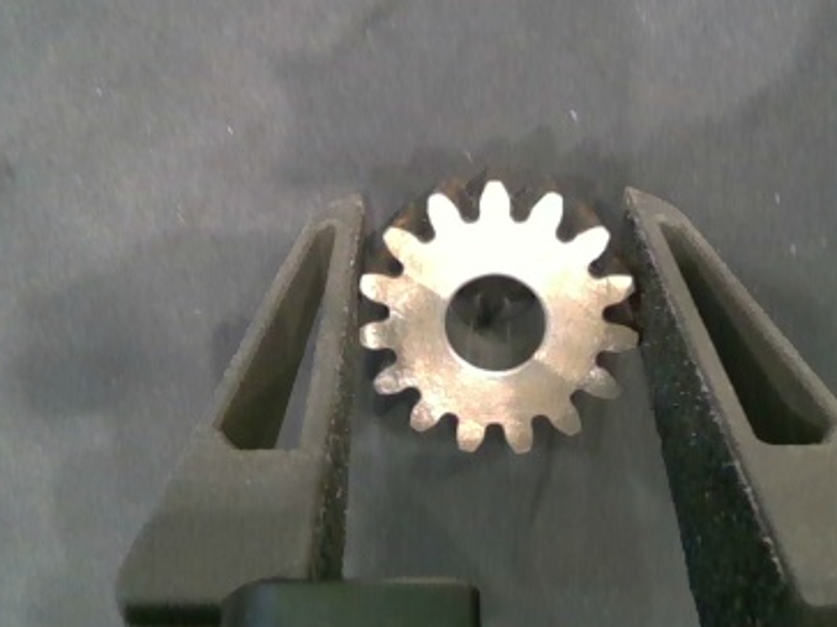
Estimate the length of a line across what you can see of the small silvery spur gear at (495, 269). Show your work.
True size ~ 3.5 cm
Edges: (492, 180), (503, 431)
Apparent size = sqrt((503 - 492)**2 + (431 - 180)**2) = 251 px
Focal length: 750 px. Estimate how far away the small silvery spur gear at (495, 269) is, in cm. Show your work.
Depth = focal length * true size / apparent size = 750 * 3.5 / 251 = 10.5 cm
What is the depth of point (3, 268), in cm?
14.0
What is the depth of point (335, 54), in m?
0.125
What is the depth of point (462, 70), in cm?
12.3
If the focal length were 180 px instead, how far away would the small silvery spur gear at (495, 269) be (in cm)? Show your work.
Depth = focal length * true size / apparent size = 180 * 3.5 / 251 = 2.5 cm
